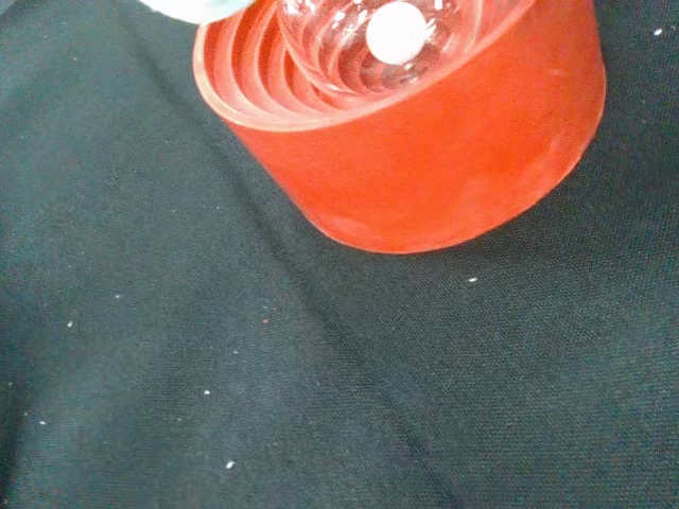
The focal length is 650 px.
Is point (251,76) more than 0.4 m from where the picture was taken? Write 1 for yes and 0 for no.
0
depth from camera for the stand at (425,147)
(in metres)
0.131 m.
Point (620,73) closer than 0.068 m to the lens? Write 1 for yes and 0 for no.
0
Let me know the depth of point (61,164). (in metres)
0.257 m.
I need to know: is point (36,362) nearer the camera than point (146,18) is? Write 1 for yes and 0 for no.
1
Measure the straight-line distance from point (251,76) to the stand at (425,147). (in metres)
0.057 m.
